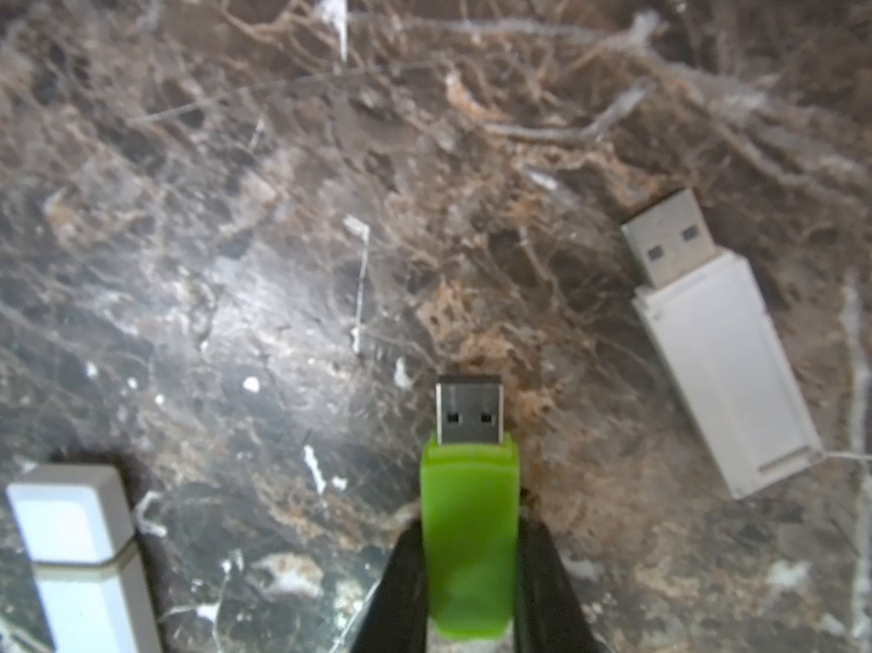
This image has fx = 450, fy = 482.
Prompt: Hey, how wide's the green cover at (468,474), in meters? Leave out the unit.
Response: 0.018

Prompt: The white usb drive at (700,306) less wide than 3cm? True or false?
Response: true

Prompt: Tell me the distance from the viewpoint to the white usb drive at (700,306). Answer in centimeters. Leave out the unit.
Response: 7.5

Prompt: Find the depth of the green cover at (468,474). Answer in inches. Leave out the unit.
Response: 3.2

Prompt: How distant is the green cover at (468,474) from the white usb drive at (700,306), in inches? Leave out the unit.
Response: 1.9

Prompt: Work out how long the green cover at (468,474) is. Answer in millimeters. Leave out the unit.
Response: 39

